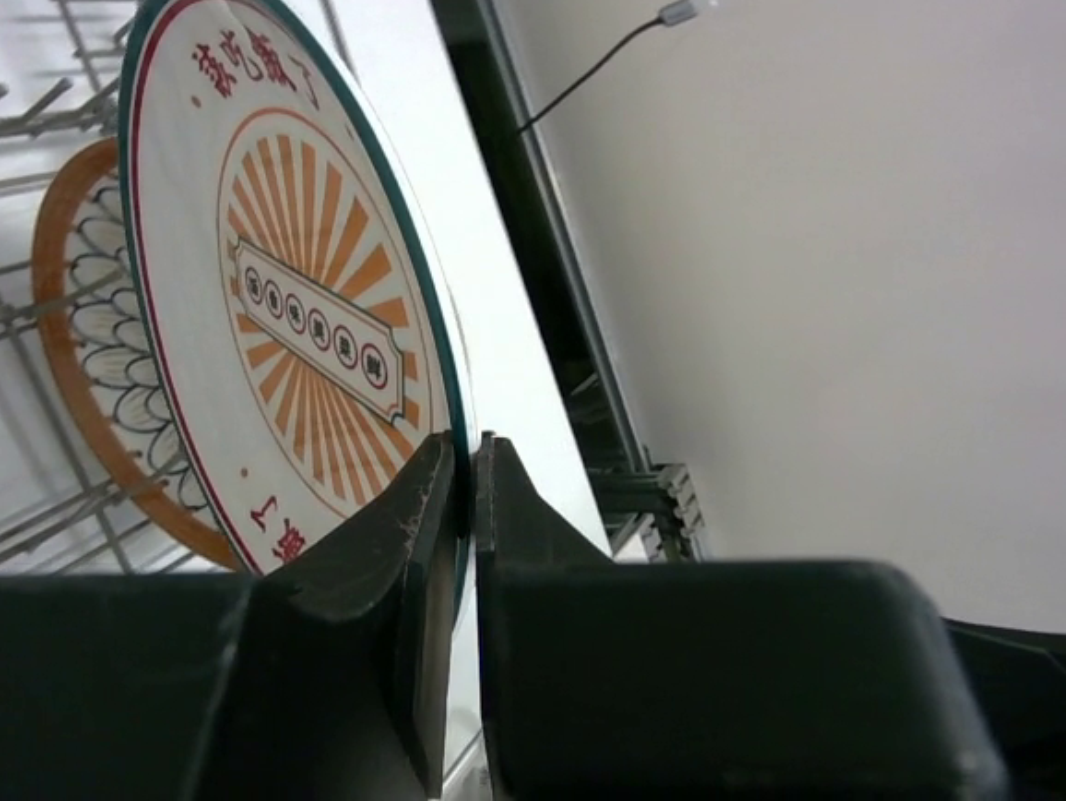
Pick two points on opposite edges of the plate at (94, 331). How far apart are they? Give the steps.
Real size ≈ 17.8 cm
Opposite edges: (58, 175), (162, 527)
Apparent size = sqrt((162 - 58)^2 + (527 - 175)^2) = 367 px
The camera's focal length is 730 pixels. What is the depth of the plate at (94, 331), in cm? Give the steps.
Distance from the camera = focal length * real size / apparent size = 730 * 17.8 / 367 = 35.4 cm
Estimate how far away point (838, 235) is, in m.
0.743
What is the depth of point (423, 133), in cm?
62.9
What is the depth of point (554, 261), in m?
0.921
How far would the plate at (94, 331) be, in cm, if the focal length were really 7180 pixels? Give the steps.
Distance from the camera = focal length * real size / apparent size = 7180 * 17.8 / 367 = 348.2 cm
